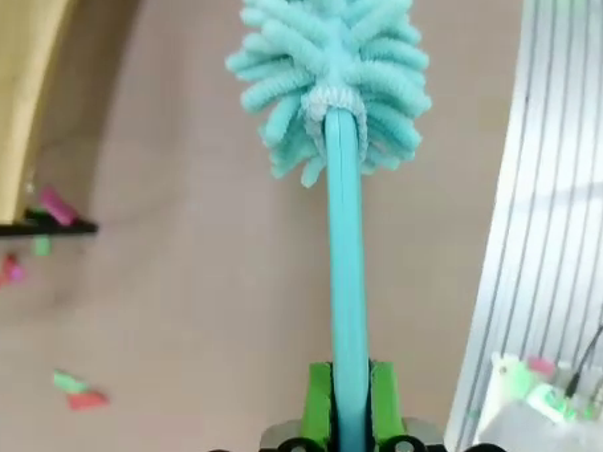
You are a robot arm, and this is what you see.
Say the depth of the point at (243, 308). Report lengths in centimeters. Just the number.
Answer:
46.5
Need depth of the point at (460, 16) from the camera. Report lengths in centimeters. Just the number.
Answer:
46.4
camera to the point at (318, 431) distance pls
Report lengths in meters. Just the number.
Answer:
0.110
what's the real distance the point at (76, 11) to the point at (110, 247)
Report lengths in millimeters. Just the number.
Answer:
273
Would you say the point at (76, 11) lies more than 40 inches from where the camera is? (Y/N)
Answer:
N
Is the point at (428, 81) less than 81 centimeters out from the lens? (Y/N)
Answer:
Y
